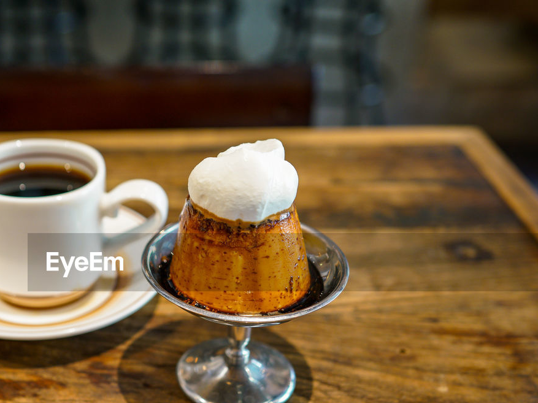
How far is the custard pudding near (242, 233) from the white coffee cup near (47, 217)? Reply in plain English.
Answer:
The white coffee cup near (47, 217) lies at a distance from the custard pudding near (242, 233) of about 12.3cm.
For a 7.9cm opening, is the metal dessert stand narrow enough? Yes or no?
Answer:
No
What's the minimum gripper opening that fits around the custard pudding? Reply in plain English.
Answer:
The span of the custard pudding from edge to edge is 6.3cm.
The custard pudding or the white saucer: which one is farther away from the camera? Reply in plain English.
Answer:
As for the custard pudding and the white saucer, the farther away is the white saucer.
